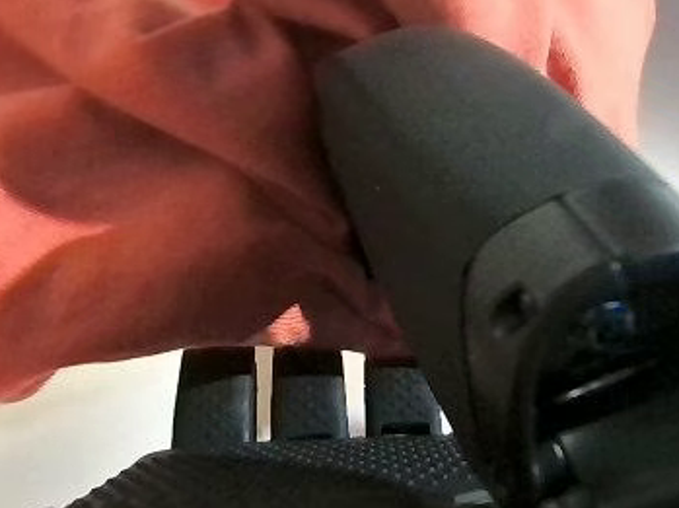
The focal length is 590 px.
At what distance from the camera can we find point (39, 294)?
0.316 feet

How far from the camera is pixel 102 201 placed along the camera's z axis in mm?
96

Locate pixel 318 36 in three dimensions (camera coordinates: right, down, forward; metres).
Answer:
(-0.003, -0.032, 0.085)

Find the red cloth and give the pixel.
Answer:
(34, 117)

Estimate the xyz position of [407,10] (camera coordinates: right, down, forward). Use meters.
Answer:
(0.009, -0.033, 0.079)

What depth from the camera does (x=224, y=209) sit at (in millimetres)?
92

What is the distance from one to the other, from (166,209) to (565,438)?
0.220 feet

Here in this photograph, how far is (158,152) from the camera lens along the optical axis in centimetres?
9.4

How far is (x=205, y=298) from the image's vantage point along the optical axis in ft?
0.32

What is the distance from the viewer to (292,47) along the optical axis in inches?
3.36

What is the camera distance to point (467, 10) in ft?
0.26

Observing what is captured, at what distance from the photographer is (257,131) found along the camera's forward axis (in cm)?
8.5

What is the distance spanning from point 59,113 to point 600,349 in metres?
0.09
